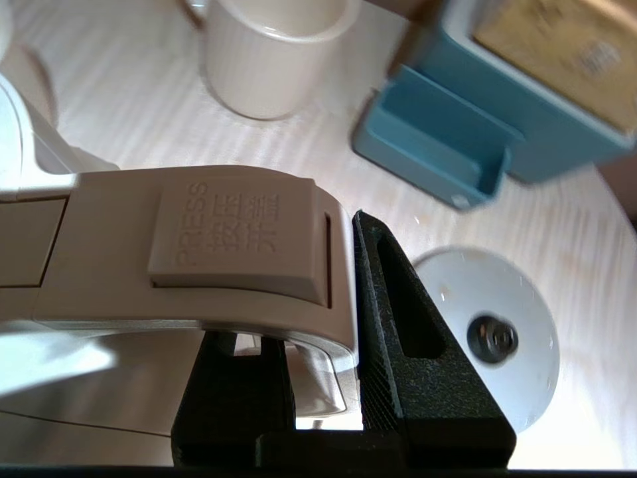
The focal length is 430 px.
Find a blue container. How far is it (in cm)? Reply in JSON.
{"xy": [427, 135], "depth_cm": 36.8}
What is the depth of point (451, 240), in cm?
35.3
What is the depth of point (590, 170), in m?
0.414
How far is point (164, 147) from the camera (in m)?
0.318
